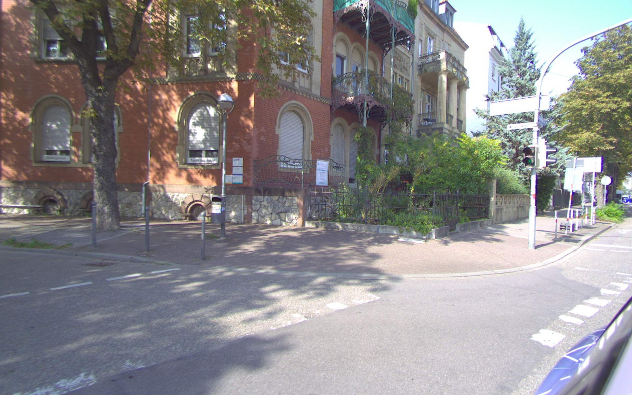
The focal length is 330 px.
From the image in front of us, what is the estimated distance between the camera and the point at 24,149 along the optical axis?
13184 millimetres

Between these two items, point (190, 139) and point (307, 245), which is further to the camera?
point (190, 139)

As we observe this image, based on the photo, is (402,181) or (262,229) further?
(402,181)

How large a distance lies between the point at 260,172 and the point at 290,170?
163cm

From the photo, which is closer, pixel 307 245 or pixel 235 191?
pixel 307 245

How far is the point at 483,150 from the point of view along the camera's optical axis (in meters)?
13.9

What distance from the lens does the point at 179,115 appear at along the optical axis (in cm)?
1241

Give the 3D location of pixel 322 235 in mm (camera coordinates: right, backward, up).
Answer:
(199, -9565, -1064)

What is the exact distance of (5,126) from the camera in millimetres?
13115

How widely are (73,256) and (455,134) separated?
21600 millimetres

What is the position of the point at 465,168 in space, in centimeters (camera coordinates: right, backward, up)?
(603, -1327, 115)

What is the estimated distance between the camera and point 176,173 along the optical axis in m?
12.4

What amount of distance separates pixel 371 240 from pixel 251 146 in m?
5.59

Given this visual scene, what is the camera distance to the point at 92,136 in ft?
30.5

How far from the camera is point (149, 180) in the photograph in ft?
41.6

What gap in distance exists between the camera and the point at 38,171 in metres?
13.2

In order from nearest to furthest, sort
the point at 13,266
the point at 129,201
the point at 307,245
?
1. the point at 13,266
2. the point at 307,245
3. the point at 129,201

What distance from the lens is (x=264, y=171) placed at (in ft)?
40.1

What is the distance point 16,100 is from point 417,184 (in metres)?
17.3

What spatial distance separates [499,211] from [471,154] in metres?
3.03

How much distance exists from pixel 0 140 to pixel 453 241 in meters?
17.6

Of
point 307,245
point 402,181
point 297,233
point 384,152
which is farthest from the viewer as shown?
point 384,152

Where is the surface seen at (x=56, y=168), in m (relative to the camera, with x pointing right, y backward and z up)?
(-10.60, -13.20, 1.14)
